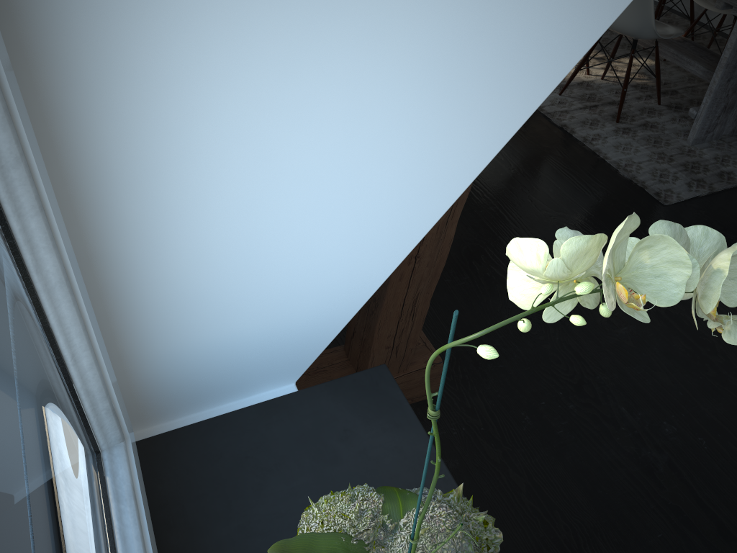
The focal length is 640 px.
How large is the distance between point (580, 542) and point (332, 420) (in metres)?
1.19

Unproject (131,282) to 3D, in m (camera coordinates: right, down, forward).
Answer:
(-0.22, 0.01, 0.59)

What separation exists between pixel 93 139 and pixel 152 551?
0.33m

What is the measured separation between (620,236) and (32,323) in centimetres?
473

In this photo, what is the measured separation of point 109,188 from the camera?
0.52 m

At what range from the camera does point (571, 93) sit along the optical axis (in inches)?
143

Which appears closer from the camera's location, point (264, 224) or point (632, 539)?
point (264, 224)

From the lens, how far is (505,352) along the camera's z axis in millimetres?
2121

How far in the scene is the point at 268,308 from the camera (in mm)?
683

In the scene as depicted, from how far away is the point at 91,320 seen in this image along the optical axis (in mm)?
506

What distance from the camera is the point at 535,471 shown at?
5.86 feet

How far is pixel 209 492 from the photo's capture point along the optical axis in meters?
0.67

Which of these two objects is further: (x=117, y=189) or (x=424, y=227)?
(x=424, y=227)

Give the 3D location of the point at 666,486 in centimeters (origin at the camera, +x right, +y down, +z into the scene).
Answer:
(83, 58, 177)

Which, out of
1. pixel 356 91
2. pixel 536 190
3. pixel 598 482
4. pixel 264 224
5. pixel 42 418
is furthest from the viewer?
pixel 42 418

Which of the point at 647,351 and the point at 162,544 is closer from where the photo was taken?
the point at 162,544

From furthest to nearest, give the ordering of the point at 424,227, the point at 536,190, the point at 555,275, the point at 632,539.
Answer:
the point at 536,190
the point at 632,539
the point at 424,227
the point at 555,275

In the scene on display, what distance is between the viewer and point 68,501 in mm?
4204

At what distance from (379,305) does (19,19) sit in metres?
1.27

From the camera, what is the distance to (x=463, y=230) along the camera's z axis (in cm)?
261

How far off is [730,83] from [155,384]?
323 centimetres

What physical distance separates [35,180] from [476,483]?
5.15 feet

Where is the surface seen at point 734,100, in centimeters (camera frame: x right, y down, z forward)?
(180, -87, 314)
